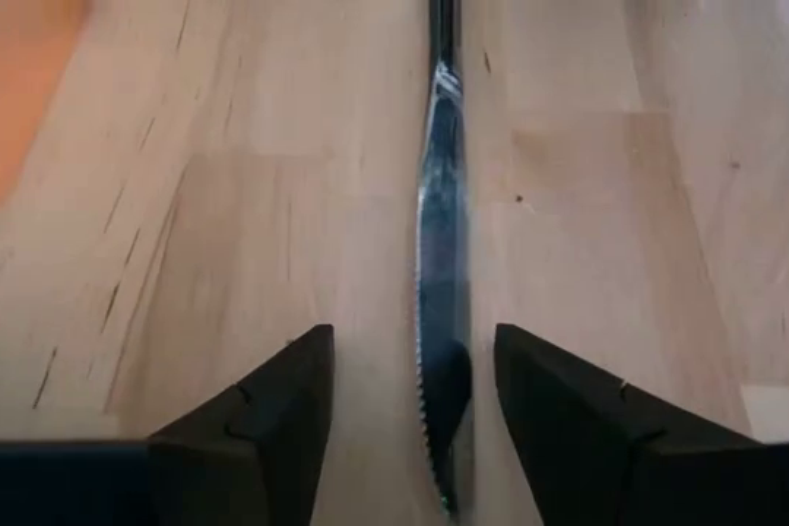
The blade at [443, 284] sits 1.7 centimeters from the gripper's fingertips.
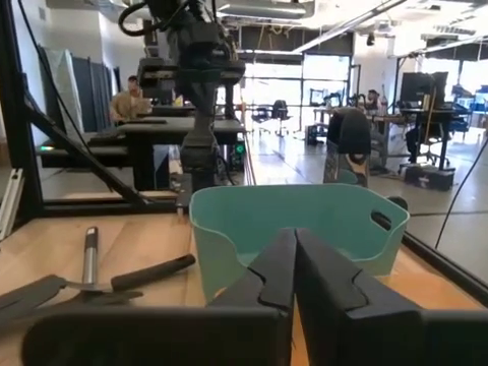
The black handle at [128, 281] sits 40.9 centimeters from the gripper's fingertips.
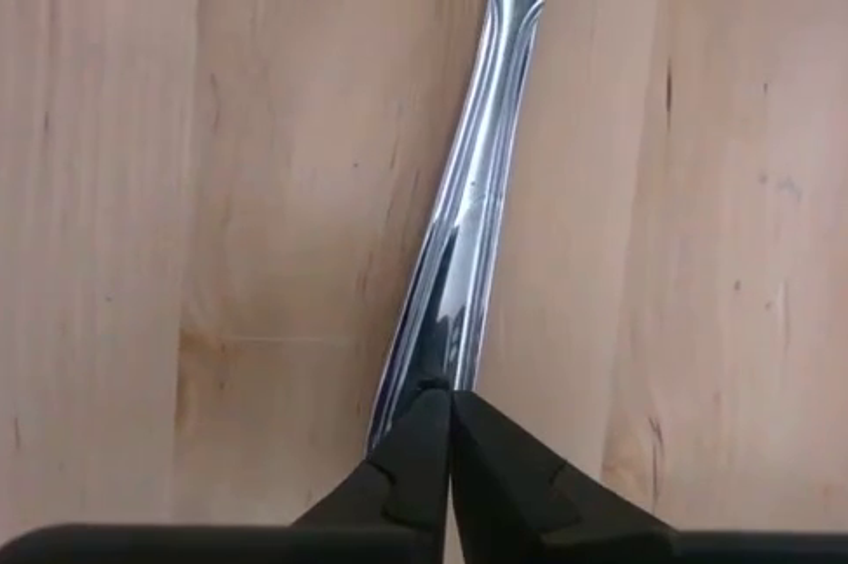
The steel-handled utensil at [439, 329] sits 1.6 centimeters from the gripper's fingertips.
